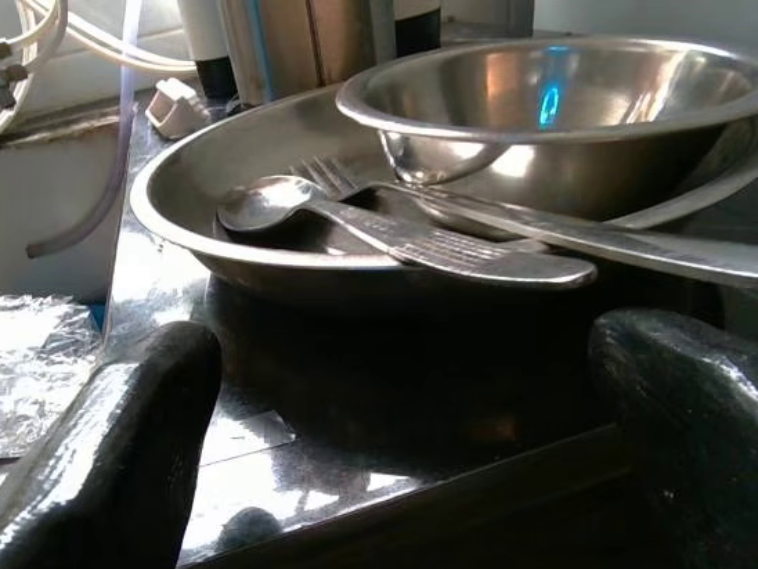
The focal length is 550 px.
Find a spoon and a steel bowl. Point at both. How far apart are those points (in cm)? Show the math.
Spoon: at (262, 206), depth: about 19.0 cm
Steel bowl: at (589, 114), depth: about 18.2 cm
Gap in the image plane: about 11.6 cm
Depth gap = 19.0 - 18.2 = 0.8 cm
Total distance = sqrt(gap in the image plane^2 + depth gap^2) = sqrt(11.6^2 + 0.8^2) = 11.6 cm
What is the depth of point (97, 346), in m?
0.15
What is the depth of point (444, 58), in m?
0.20
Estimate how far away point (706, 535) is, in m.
0.07
